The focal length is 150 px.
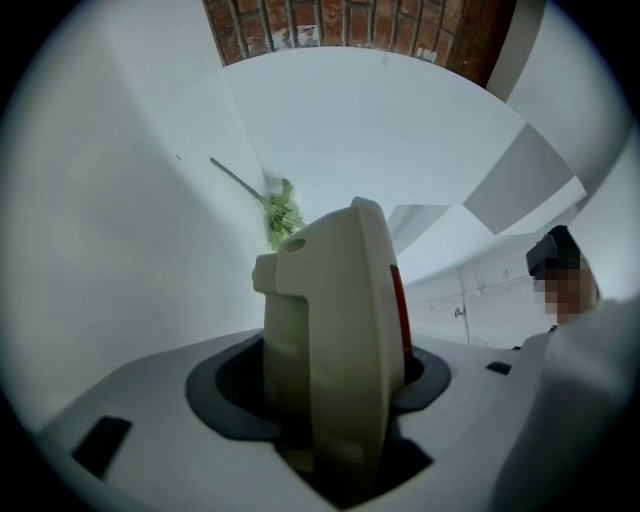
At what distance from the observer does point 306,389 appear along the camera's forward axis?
0.219ft

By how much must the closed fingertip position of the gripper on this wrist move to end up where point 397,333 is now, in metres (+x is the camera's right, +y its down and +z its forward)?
(0.026, -0.020, -0.053)

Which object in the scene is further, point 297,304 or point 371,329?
point 297,304

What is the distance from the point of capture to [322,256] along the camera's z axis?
0.248ft

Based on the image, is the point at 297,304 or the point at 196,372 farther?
the point at 297,304

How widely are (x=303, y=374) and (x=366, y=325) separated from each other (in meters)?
0.05

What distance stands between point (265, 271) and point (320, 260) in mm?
40

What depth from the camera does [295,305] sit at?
0.08 metres

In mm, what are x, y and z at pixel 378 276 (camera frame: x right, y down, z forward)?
(26, 9, 62)

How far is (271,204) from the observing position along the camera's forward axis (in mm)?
379

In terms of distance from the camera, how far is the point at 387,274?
6.5cm

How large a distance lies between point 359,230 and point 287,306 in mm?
57

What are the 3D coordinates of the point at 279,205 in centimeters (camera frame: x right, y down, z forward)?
(-10.3, -13.4, 38.0)

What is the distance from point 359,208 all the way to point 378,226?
1.3 centimetres

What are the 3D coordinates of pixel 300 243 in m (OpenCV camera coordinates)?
(-0.010, -0.007, 0.086)

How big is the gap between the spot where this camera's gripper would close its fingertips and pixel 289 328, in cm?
4.1

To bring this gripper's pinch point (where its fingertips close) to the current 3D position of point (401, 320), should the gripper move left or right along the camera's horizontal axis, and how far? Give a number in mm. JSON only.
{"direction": "right", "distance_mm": 29}

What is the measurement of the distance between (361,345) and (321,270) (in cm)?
3.9

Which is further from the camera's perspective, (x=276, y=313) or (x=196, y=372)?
(x=276, y=313)

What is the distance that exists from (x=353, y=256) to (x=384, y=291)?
21 mm

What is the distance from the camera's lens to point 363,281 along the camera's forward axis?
63mm

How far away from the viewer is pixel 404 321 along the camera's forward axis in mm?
61

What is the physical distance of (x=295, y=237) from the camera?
87mm

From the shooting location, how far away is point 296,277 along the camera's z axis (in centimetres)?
8.0
